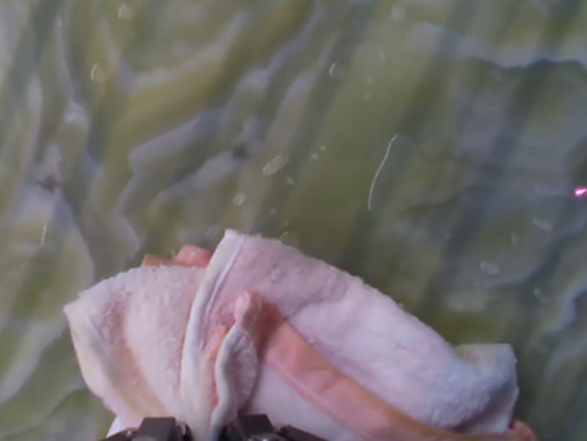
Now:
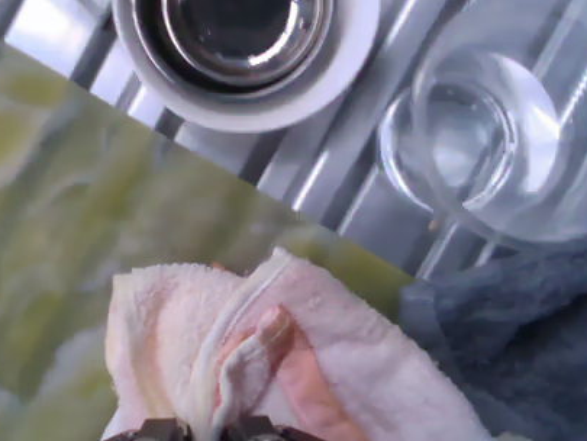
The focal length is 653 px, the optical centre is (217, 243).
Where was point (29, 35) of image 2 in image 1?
out of view
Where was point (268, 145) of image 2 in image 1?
out of view
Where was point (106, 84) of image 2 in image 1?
out of view
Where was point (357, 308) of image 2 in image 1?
moved
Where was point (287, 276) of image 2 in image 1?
moved
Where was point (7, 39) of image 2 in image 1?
out of view
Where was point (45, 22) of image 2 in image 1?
out of view
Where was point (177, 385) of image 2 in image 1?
moved
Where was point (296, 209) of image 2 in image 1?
out of view
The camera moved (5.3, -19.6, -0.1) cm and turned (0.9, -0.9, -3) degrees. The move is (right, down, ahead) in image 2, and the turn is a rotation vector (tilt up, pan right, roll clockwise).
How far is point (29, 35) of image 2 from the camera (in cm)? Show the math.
In image 1: out of view, so can't triangulate
Estimated depth ≈ 26.8 cm
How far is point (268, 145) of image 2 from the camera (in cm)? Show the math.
In image 1: out of view, so can't triangulate
Estimated depth ≈ 27.2 cm
